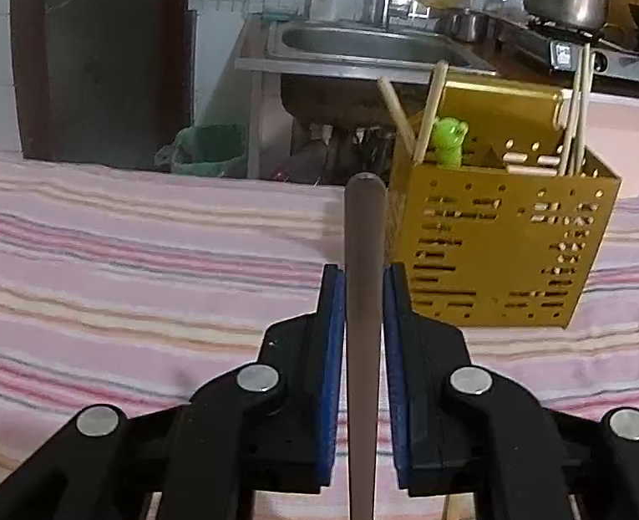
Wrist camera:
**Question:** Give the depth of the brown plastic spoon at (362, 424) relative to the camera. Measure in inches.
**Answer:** 4.7 inches.

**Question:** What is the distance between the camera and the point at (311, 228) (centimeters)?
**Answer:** 45.6 centimeters.

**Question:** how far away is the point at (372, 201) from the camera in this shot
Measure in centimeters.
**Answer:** 9.3 centimeters.

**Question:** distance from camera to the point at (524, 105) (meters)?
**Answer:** 0.352 meters.

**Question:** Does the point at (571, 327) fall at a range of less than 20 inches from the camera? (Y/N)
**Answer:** Y.

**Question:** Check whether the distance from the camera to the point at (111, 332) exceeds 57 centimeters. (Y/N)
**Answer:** N.

